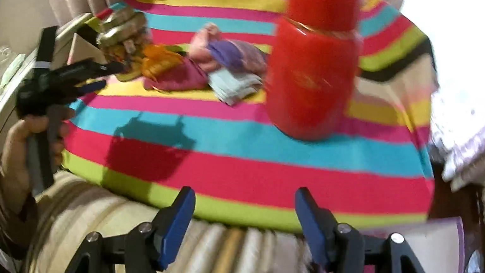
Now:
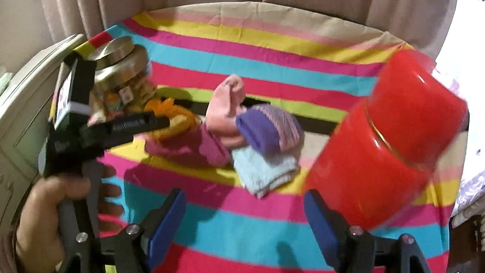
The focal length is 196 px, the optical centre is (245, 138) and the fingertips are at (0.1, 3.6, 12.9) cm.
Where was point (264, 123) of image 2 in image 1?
[229, 47]
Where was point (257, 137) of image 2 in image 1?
[223, 56]
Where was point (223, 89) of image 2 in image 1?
[202, 32]
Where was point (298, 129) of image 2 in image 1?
[265, 59]
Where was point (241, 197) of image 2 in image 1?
[216, 106]
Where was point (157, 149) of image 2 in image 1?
[152, 84]
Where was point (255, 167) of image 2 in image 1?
[224, 81]
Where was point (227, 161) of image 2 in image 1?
[205, 81]
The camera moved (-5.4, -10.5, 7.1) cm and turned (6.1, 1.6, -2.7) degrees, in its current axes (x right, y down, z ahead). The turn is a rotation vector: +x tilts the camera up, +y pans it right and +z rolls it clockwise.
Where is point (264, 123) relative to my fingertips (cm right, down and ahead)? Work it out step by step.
Same point in image 1: (229, 47)
Lens distortion: too large to triangulate
Depth by eye ~ 25.9 cm
Right of the camera = (x - centre x) * depth / focal length = (264 - 245) * 25.9 / 196 = 2.5 cm
Down from the camera = (y - centre y) * depth / focal length = (123 - 138) * 25.9 / 196 = -2.0 cm
From the fingertips = (right, down, depth) - fingertips = (2.5, -2.0, 25.9) - (0.1, 3.6, 12.9) = (2.4, -5.6, 13.0) cm
Would the fingertips close on that exact spot? no
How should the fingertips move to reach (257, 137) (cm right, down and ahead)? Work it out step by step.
Same point in image 1: (223, 56)
Lens distortion: too large to triangulate
Depth by eye ~ 24.5 cm
Right of the camera = (x - centre x) * depth / focal length = (257 - 245) * 24.5 / 196 = 1.5 cm
Down from the camera = (y - centre y) * depth / focal length = (137 - 138) * 24.5 / 196 = -0.1 cm
From the fingertips = (right, down, depth) - fingertips = (1.5, -0.1, 24.5) - (0.1, 3.6, 12.9) = (1.4, -3.7, 11.6) cm
Would the fingertips close on that exact spot? no
